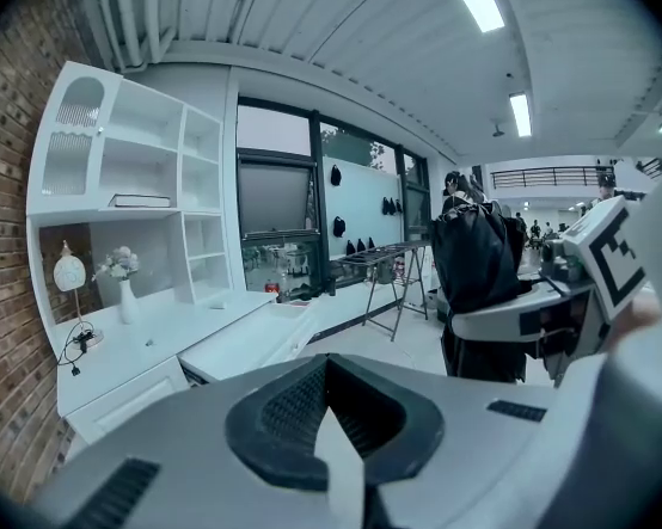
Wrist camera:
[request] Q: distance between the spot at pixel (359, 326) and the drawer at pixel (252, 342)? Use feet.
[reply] 5.1 ft
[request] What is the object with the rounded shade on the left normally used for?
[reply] It is a lamp, used to give light.
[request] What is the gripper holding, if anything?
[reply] Nothing that can be seen
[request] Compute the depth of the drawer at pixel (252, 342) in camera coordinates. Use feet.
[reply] 2.0 ft
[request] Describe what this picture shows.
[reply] A wide-angle view from a gripper shows a white desk with shelves beside a brick wall, dark-framed windows, and a person in dark clothing standing near some equipment in a large room.
